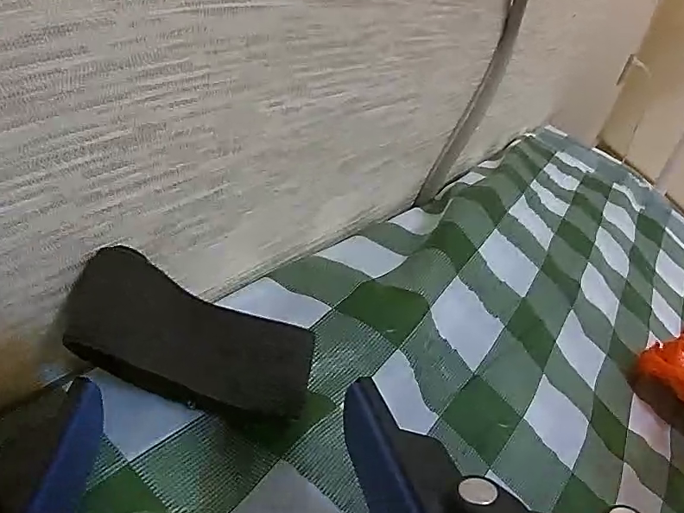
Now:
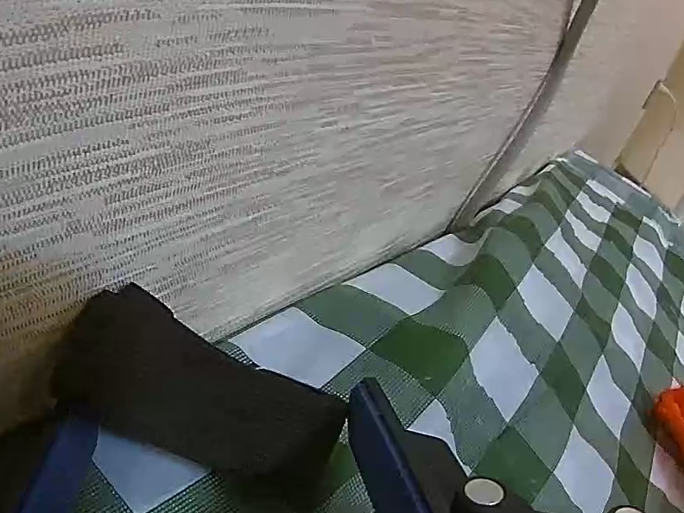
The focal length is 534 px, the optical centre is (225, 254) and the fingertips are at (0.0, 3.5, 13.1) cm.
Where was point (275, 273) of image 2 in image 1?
[245, 243]
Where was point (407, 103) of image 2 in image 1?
[348, 83]
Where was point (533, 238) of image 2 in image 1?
[495, 206]
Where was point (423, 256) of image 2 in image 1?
[389, 228]
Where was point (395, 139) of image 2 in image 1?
[342, 117]
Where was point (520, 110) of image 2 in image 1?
[472, 87]
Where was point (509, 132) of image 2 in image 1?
[465, 108]
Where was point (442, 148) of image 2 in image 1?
[393, 125]
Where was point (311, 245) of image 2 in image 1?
[276, 217]
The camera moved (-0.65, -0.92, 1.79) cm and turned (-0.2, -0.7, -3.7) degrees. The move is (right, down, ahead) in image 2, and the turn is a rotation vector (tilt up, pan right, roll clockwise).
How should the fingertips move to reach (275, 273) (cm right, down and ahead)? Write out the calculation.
In image 1: (245, 243)
Lens distortion: small
Without the rotation = (245, 243) rotated by (0.2, 0.7, 3.7) degrees = (252, 243)
Shift in y = 243 - 273 = -30 px
Pixels from centre = 243 - 254 = -11 px
Depth = (focal length * move down - pixels from centre * move ahead) / shift = (534 * (-0.92) - (-11) * 1.79) / (-30) = (-491.28 - (-19.69)) / (-30) = -471.59 / (-30) = 15.7 cm
Right of the camera = (x - centre x) * depth / focal length = (275 - 225) * 15.7 / 534 = 1.5 cm
Down from the camera = (y - centre y) * depth / focal length = (273 - 254) * 15.7 / 534 = 0.6 cm
Offset = (right, down, depth) - fingertips = (1.5, 0.6, 15.7) - (0.0, 3.5, 13.1) = (1.5, -2.9, 2.6) cm
Would the fingertips close on that exact spot? no
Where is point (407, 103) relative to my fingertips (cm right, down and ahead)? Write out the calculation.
In image 1: (348, 83)
Lens distortion: too large to triangulate
Depth ≈ 13.6 cm
Right of the camera ≈ 5.0 cm
Down from the camera ≈ -4.1 cm
Offset = (right, down, depth) - fingertips = (5.0, -4.1, 13.6) - (0.0, 3.5, 13.1) = (5.0, -7.6, 0.5) cm
Would the fingertips close on that exact spot? no
